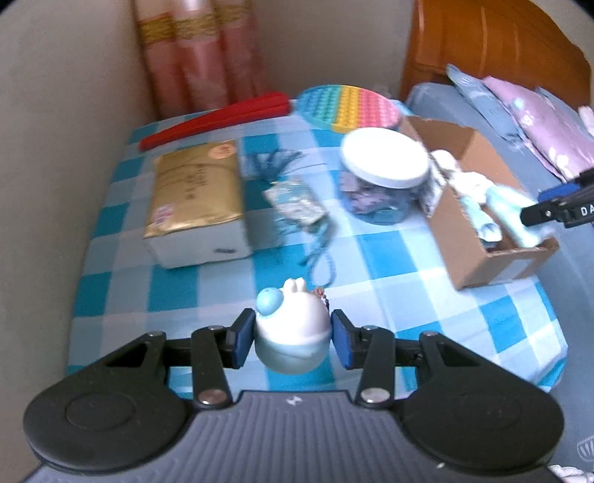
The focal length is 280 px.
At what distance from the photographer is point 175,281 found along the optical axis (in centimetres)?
26.2

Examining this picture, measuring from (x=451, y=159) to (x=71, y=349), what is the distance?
1.679ft

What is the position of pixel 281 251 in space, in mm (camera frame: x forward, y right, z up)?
(284, -13, -2)

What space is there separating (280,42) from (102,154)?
91.9 cm

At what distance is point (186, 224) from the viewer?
0.228m

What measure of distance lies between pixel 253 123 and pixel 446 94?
2.860ft

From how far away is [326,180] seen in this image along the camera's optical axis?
347mm

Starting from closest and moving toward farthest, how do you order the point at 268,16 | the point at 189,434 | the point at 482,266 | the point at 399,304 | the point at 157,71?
the point at 189,434 < the point at 482,266 < the point at 399,304 < the point at 157,71 < the point at 268,16

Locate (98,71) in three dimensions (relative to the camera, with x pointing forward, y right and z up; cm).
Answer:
(28.6, -31.1, 28.2)

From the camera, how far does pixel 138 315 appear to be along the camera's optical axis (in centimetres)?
24.0

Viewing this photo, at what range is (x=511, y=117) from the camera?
0.677 meters

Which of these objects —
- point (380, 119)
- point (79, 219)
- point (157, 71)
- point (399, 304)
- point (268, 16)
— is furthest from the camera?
point (268, 16)

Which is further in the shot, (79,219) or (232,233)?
(79,219)

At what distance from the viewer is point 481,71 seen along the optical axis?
2.790ft

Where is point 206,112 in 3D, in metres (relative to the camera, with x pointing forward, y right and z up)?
(0.466, -0.167, 0.261)

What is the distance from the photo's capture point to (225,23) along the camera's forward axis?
0.447m

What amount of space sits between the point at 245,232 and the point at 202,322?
91mm

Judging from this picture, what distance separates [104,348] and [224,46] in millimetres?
629

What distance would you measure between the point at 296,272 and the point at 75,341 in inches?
10.00

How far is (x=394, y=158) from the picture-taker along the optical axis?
0.876 ft

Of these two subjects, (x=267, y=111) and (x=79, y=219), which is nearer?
(x=79, y=219)

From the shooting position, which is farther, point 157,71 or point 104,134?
point 157,71

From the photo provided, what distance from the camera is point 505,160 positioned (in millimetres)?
607
